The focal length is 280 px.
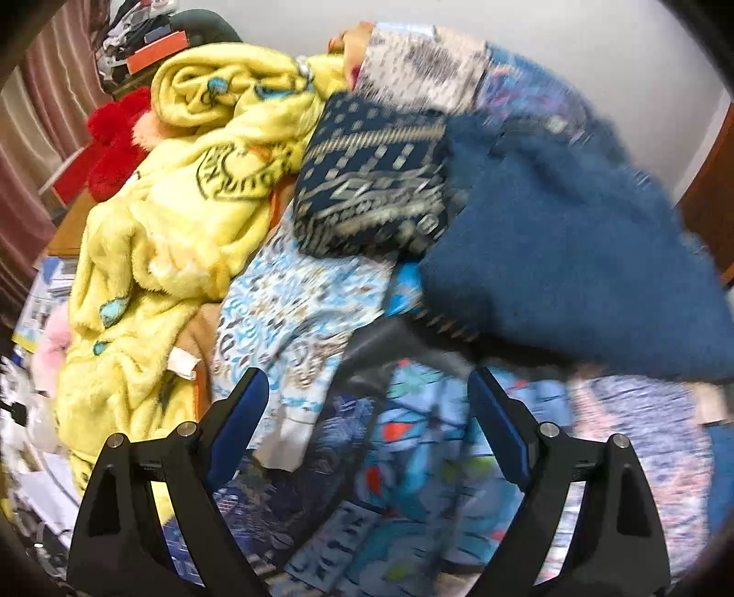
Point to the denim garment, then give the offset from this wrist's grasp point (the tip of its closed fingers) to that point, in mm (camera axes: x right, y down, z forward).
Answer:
[574,257], offset (140, -61, 23)

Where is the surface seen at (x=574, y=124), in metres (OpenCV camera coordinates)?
(0.340, -0.283, 0.307)

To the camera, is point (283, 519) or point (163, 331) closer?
point (283, 519)

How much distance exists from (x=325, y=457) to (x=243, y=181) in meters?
0.211

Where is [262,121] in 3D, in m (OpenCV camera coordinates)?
(-0.103, -0.169, 0.222)

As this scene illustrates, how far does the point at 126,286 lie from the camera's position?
14.4 cm

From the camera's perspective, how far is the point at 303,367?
0.165m

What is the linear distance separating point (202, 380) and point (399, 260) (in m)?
0.169

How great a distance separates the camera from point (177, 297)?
0.169 m

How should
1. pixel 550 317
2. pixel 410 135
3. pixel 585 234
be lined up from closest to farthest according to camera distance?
pixel 550 317 → pixel 585 234 → pixel 410 135

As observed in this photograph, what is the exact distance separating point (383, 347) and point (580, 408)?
135mm

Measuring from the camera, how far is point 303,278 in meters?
0.196

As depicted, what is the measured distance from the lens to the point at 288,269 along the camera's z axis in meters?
0.200

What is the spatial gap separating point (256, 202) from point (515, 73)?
1.886 feet

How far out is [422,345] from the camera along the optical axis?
17.4 cm

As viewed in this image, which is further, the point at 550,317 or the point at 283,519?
the point at 550,317

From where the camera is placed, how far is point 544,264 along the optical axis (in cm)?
15.3

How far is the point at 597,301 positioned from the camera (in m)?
0.138
